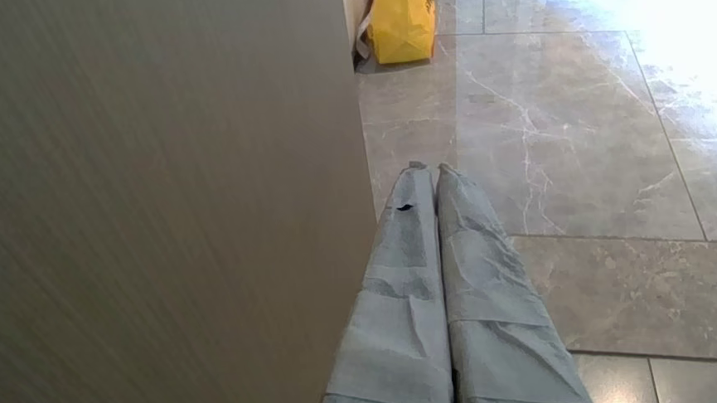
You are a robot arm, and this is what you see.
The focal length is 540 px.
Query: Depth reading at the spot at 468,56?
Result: Looking through the camera, the spot at 468,56 is about 1.55 metres away.
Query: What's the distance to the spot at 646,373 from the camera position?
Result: The range from the camera to the spot at 646,373 is 0.80 metres.
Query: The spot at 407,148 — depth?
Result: The z-distance from the camera to the spot at 407,148 is 1.27 metres.
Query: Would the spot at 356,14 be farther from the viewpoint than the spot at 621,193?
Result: yes
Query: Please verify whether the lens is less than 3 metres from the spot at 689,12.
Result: yes
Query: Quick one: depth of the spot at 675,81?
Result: Looking through the camera, the spot at 675,81 is about 1.34 metres away.
